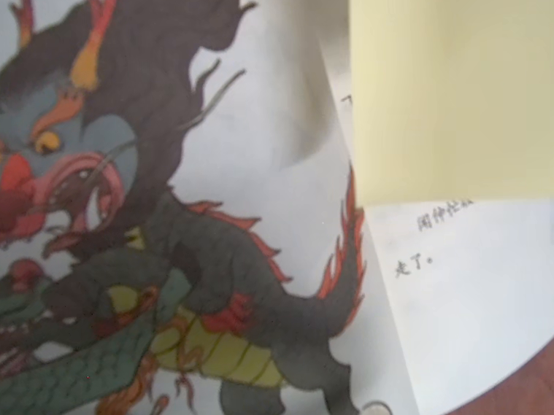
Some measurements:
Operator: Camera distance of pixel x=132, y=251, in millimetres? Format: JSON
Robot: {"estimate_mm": 109}
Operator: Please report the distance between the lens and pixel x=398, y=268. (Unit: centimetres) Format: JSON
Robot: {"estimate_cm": 13.6}
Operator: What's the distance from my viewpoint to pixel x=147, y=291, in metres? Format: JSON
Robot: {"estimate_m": 0.112}
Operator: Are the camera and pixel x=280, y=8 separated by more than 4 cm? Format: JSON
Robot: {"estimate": true}
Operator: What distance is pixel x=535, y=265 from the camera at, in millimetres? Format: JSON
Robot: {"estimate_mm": 162}
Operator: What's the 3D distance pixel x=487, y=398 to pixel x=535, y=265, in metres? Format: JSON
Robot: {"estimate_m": 0.044}
